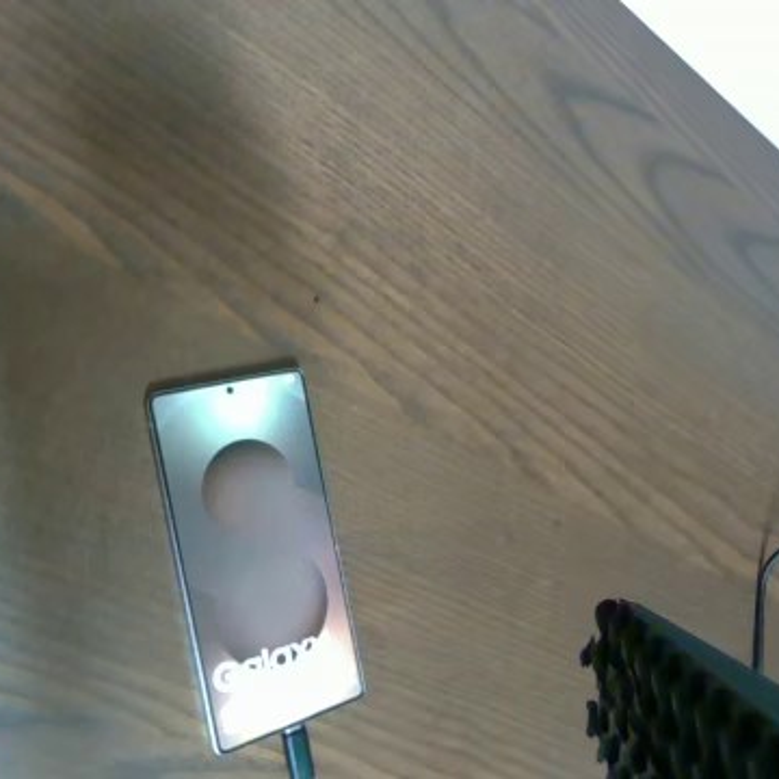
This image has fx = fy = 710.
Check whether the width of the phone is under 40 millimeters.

no

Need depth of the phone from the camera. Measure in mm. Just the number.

322

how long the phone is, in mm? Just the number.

162

